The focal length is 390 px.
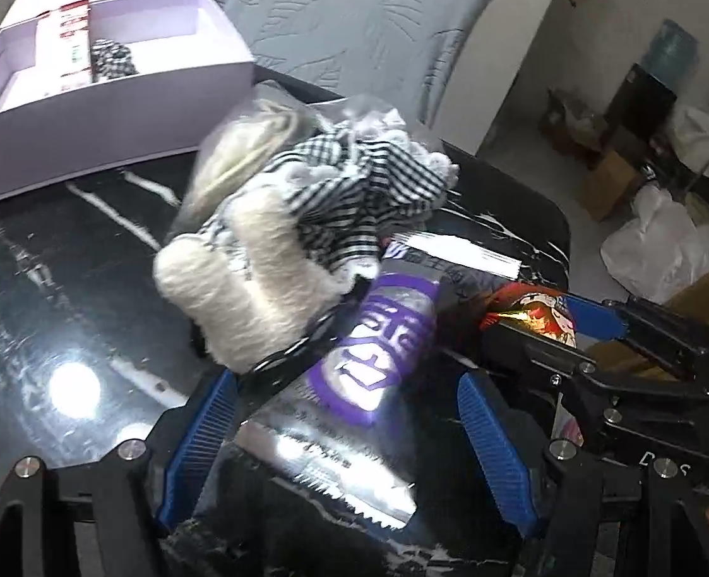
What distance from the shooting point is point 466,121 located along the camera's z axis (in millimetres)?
1487

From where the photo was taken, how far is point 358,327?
12.4cm

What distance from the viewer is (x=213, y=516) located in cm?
11.5

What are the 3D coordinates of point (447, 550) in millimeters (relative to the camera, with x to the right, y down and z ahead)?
(37, 104, 125)

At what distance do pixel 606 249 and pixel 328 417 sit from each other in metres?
1.837

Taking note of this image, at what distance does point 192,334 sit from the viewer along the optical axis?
153 millimetres

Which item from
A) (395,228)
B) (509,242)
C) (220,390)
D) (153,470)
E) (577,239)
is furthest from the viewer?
(577,239)

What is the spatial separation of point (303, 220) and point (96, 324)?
4.17 inches

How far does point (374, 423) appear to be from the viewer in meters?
0.110

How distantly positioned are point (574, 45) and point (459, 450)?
262.4cm

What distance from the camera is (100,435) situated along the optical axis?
0.387 feet

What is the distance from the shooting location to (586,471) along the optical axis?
0.066 m

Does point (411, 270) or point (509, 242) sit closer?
point (411, 270)

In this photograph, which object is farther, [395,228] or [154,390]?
[395,228]

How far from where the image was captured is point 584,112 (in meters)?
1.988

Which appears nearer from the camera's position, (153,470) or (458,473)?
(153,470)

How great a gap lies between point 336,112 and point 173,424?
0.199 meters

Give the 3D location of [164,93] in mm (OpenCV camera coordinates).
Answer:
(-105, -107, 176)

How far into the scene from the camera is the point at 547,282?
0.741 ft

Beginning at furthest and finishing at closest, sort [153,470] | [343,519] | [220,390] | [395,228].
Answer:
1. [395,228]
2. [343,519]
3. [220,390]
4. [153,470]

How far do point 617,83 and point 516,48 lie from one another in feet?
4.348

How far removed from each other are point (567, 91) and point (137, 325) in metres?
2.720

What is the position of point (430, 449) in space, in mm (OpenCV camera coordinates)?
(32, 67, 150)
